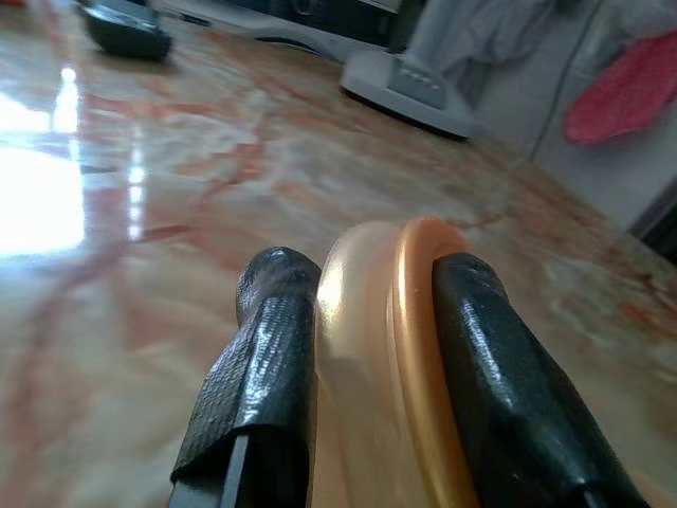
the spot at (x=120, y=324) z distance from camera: 21.6 centimeters.
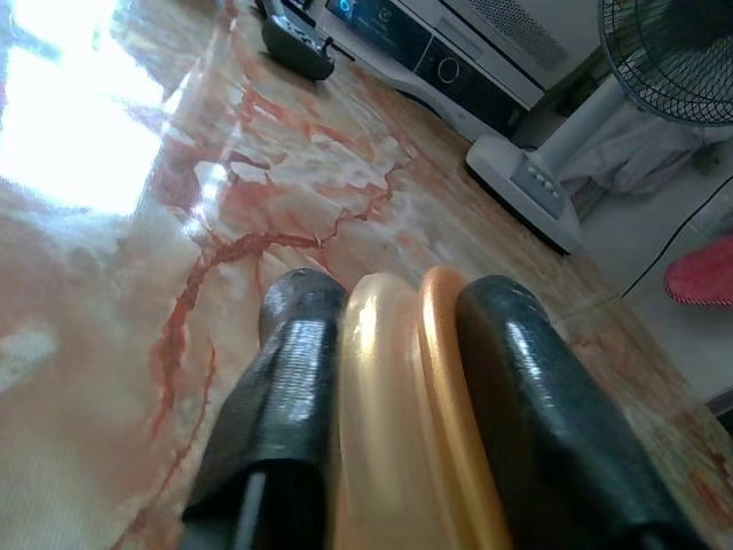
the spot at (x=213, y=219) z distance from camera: 26.5 centimeters.
